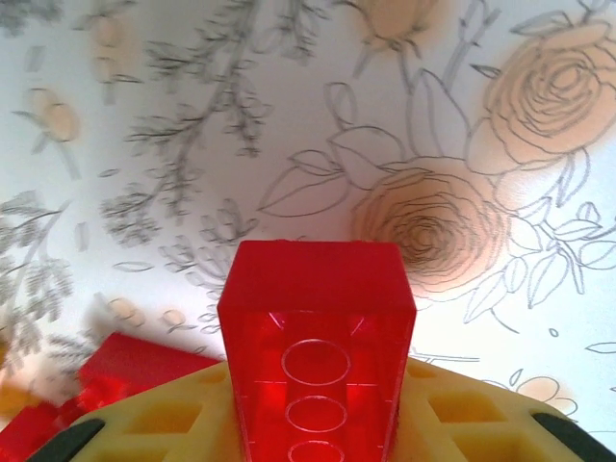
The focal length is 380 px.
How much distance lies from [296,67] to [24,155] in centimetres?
8.7

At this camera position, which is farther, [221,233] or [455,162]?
[221,233]

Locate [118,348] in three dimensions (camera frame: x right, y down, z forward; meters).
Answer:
(-0.069, 0.043, 0.135)

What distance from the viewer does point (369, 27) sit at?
7.8 cm

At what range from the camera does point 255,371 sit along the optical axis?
68mm

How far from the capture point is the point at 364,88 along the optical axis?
83 mm

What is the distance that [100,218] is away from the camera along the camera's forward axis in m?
0.116

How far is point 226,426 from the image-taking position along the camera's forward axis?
6.6cm

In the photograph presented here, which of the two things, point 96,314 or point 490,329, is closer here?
point 490,329

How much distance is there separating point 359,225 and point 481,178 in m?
0.032

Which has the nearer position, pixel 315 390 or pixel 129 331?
pixel 315 390

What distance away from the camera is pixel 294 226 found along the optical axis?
0.104 meters

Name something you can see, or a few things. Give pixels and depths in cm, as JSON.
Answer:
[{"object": "red lego", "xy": [317, 357], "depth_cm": 6.7}]

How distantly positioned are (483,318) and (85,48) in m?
0.127

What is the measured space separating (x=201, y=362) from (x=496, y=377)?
0.099 metres

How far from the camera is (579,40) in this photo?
0.072m

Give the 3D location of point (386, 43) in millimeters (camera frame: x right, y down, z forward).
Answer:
(16, -39, 78)

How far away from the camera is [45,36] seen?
9.2 centimetres
